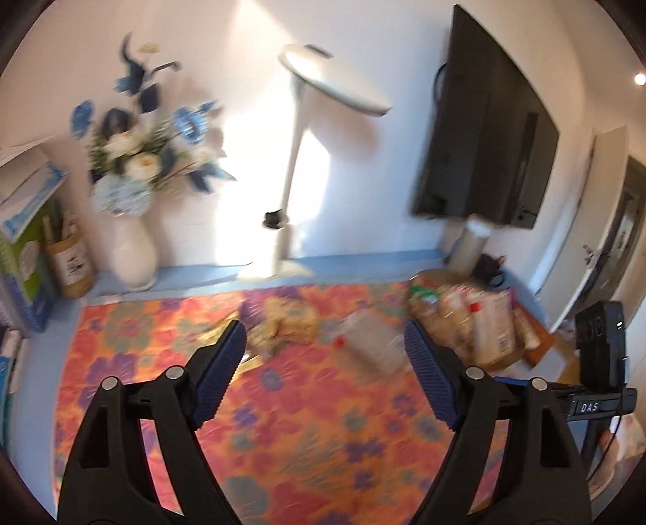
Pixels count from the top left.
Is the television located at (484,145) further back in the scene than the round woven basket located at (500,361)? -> Yes
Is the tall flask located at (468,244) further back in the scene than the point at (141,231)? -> Yes
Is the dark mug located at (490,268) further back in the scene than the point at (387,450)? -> Yes
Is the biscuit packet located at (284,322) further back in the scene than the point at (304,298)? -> No
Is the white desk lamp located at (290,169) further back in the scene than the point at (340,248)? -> No
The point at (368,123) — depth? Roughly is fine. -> The depth is 46 cm.
